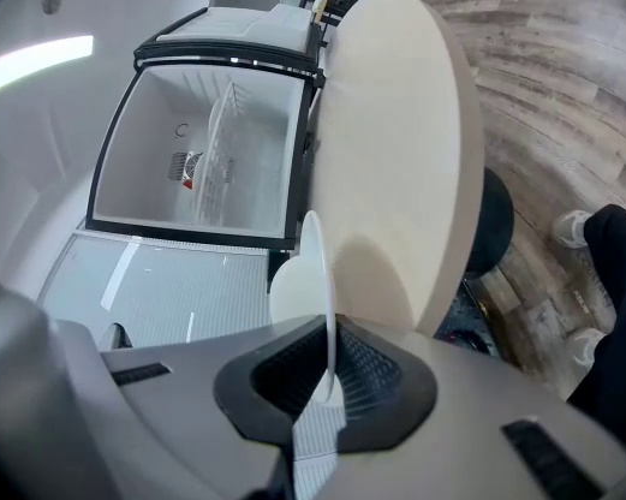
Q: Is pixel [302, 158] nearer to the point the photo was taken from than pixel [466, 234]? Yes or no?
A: no
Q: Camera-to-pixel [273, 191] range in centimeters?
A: approx. 54cm
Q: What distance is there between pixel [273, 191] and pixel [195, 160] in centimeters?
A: approx. 26cm
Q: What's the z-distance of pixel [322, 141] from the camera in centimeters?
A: approx. 31cm
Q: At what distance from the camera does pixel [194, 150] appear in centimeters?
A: approx. 47cm
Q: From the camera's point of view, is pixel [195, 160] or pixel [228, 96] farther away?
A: pixel [195, 160]
